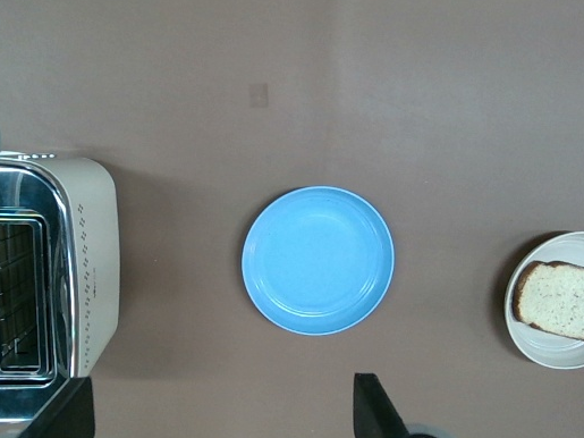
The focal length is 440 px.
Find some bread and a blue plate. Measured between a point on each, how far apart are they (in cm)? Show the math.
Bread: pixel (561, 297), depth ≈ 60.2 cm
Blue plate: pixel (316, 266), depth ≈ 58.5 cm
Offset across the image ≈ 34.5 cm
Depth offset = 60.2 − 58.5 = 1.7 cm
Distance = √(offset across the image² + depth offset²) = √(34.5² + 1.7²) = 34.5 cm
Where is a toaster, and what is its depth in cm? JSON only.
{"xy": [40, 211], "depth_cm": 38.0}
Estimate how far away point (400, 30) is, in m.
0.55
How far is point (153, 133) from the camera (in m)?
0.55
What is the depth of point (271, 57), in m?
0.55
